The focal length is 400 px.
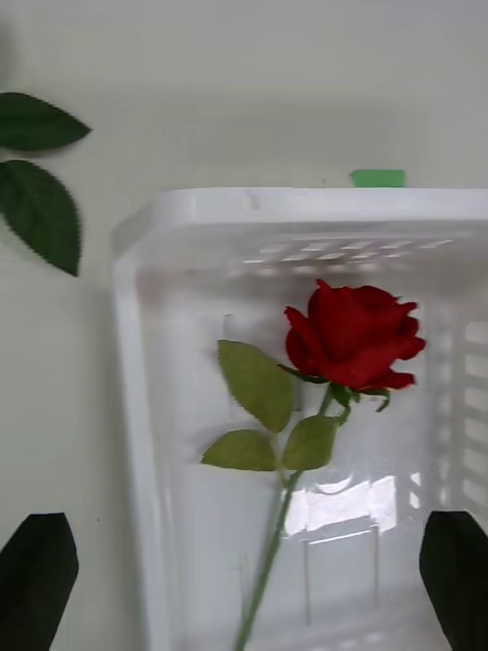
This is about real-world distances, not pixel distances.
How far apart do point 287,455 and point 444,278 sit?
175mm

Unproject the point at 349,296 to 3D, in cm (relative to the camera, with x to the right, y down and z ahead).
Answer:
(6.4, -1.7, 23.0)

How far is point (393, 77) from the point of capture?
28.9 centimetres

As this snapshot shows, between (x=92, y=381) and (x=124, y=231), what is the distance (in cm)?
10.2

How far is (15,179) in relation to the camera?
24.2 centimetres

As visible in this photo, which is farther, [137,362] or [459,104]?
[459,104]

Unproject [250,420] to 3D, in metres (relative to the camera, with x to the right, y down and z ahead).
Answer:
(0.008, 0.065, 0.278)

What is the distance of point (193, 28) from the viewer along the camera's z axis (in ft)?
0.849

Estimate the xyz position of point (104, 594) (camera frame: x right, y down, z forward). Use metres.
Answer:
(-0.096, 0.192, 0.283)

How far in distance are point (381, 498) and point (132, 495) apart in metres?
0.190

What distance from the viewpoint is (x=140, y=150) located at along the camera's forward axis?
260 mm

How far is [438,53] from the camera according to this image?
11.58 inches

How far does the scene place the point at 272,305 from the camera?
0.277m

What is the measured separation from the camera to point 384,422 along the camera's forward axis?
1.004 ft

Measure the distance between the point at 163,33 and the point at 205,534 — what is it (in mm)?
340

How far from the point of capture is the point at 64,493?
10.67 inches

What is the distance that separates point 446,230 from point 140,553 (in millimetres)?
261

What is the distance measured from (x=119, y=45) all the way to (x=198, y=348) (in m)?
0.200

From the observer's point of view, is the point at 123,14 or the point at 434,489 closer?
the point at 123,14

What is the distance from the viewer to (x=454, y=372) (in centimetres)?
30.5
